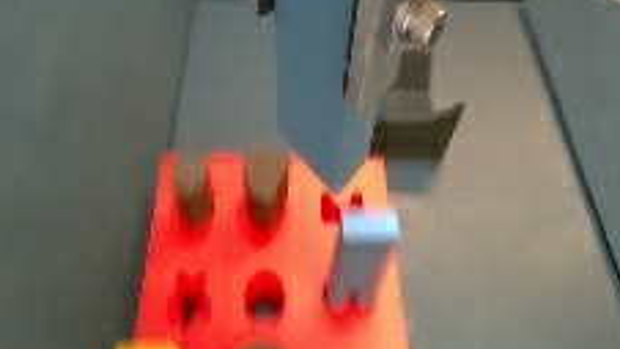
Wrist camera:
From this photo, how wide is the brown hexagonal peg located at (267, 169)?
37mm
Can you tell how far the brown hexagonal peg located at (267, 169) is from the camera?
381mm
